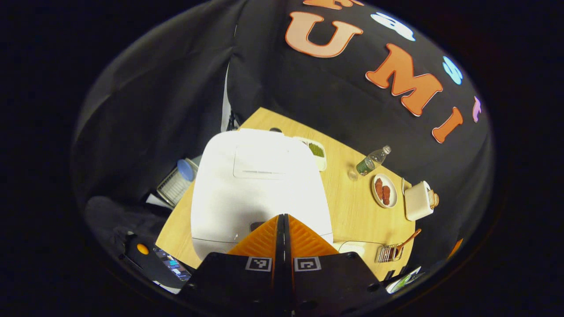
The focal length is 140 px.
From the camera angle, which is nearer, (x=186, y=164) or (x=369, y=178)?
(x=369, y=178)

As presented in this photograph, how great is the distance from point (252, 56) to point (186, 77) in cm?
36.2

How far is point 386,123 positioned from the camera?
0.53 m

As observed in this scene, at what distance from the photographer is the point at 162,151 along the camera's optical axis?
53.5 centimetres

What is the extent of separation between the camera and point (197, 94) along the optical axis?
55.9cm

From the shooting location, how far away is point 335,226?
1.315 ft

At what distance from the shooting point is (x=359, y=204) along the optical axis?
1.579 ft

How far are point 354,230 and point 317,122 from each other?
613 millimetres

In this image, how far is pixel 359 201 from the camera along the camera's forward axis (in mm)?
492

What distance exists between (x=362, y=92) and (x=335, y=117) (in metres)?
0.21

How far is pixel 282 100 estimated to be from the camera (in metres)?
0.70

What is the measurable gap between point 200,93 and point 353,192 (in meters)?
0.92

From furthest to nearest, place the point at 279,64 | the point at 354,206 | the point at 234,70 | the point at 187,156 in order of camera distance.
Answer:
1. the point at 187,156
2. the point at 234,70
3. the point at 279,64
4. the point at 354,206

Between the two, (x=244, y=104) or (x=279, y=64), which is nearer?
(x=279, y=64)

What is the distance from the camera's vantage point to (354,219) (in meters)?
0.43

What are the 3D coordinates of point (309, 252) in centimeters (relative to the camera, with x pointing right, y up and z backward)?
(2.0, -7.5, -8.0)

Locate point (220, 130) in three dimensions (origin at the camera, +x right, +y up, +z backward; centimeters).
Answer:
(-53.6, 29.3, -111.4)
